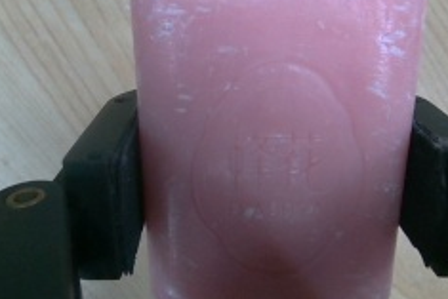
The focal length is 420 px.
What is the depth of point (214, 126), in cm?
7.2
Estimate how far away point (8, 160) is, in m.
0.148
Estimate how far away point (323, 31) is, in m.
0.068
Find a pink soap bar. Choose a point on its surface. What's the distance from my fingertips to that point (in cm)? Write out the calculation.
Where the fingertips would meet: pixel (274, 130), depth ≈ 11.2 cm
Pink soap bar: pixel (279, 35), depth ≈ 6.8 cm
Ahead = object depth − fingertip depth = 6.8 − 11.2 = -4.4 cm
Right of the fingertips ≈ -0.3 cm
Down from the fingertips ≈ -1.8 cm
Straight-line distance = √(ahead² + right² + down²) = √((-4.4)² + (-0.3)² + (-1.8)²) = 4.8 cm
